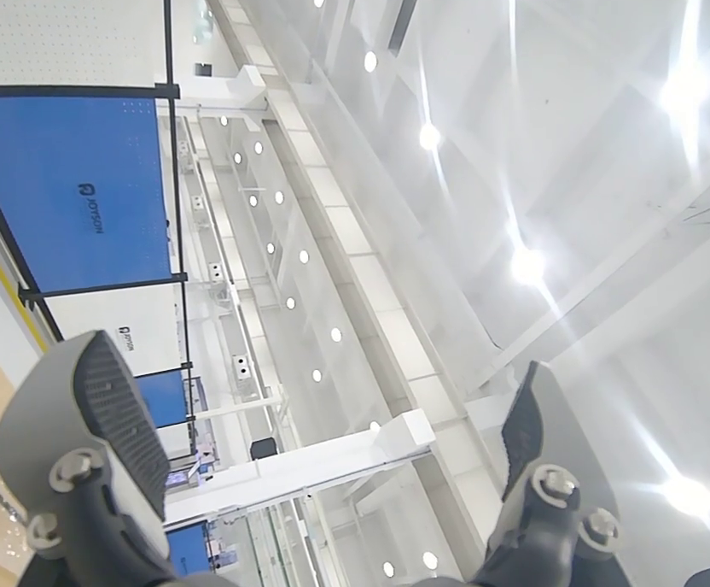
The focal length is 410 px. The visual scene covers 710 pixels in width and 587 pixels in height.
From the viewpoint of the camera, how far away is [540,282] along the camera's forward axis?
4.910 metres

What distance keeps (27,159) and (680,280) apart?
5.043 m

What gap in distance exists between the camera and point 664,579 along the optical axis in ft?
12.596

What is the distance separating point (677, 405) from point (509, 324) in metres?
1.926

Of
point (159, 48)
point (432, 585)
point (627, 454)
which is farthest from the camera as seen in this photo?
point (627, 454)

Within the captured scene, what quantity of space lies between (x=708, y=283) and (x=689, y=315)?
0.332m

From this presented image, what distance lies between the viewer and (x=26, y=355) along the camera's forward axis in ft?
8.602

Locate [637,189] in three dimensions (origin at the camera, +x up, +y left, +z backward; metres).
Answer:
(0.971, -2.640, -4.055)

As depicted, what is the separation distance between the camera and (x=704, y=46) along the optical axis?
349.5 centimetres

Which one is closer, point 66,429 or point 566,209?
point 66,429

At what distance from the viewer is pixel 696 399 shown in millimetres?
3761

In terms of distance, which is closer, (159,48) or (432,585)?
(432,585)

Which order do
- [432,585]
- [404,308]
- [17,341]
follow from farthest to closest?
[404,308], [17,341], [432,585]

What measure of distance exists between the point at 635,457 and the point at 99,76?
5396mm

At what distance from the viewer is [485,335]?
5463 mm

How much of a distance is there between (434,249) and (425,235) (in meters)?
0.245

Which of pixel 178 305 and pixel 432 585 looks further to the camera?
pixel 178 305

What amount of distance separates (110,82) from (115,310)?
183.1 centimetres

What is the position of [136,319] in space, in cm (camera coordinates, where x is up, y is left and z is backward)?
(-21.4, 187.4, -335.8)

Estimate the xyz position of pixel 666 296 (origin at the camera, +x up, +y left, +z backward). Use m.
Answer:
(-0.032, -2.878, -3.909)

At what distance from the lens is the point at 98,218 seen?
2.521 m

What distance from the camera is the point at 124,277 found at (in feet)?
9.689

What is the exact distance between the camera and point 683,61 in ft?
11.929
